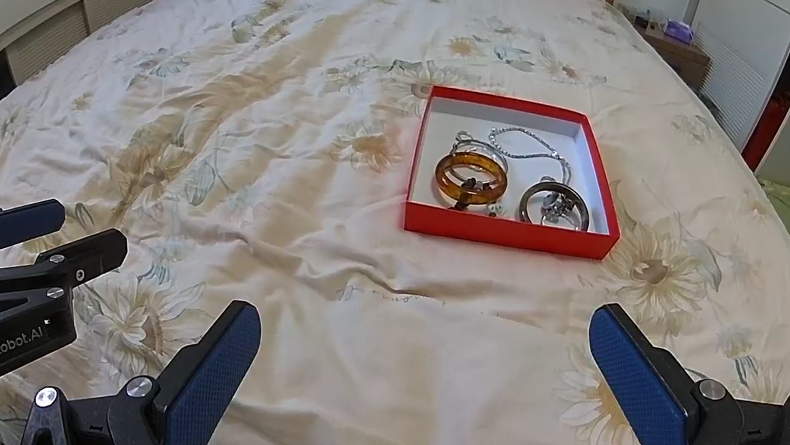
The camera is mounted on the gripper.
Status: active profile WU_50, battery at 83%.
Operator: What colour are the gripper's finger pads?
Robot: Dark blue.
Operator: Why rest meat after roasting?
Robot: Resting lets the juices settle back into the meat so it stays moist when cut.
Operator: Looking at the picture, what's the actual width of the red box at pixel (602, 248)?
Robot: 21.8 cm
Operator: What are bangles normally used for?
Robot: They are worn around the wrist as jewellery.
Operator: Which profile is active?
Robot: The active profile is WU_50.
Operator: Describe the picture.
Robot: An open red box with a white inside holds bangles and other jewellery on a floral bedspread, with dark robot gripper fingers in the foreground.
